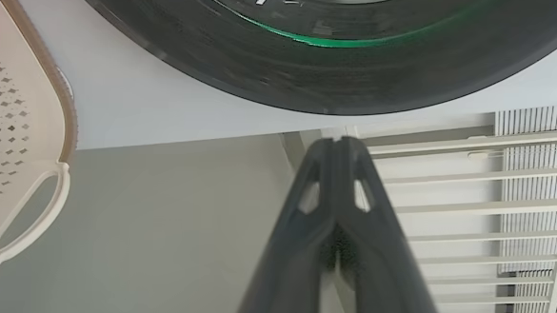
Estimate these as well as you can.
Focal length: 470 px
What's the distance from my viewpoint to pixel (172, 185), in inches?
approx. 41.0 in

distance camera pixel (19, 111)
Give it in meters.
approx. 0.520 m

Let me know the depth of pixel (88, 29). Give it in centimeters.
approx. 46.9 cm

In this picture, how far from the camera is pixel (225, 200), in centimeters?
approx. 132.2 cm

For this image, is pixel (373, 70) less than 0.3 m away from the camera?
no

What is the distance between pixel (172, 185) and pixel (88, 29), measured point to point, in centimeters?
approx. 60.4 cm

